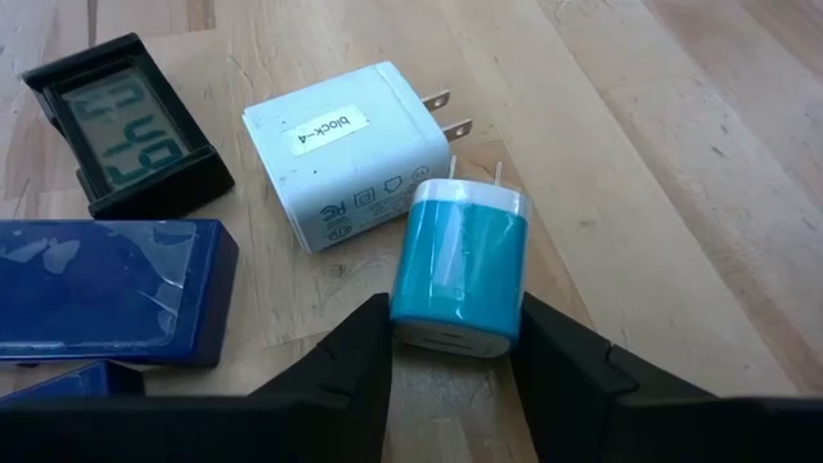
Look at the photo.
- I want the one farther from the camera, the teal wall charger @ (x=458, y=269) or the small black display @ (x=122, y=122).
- It would be the small black display.
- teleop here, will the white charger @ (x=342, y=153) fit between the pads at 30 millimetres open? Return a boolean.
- false
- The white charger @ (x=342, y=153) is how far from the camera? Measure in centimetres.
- Around 9.7 centimetres.
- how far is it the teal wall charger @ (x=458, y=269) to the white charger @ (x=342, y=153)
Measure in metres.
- 0.038 metres or so.
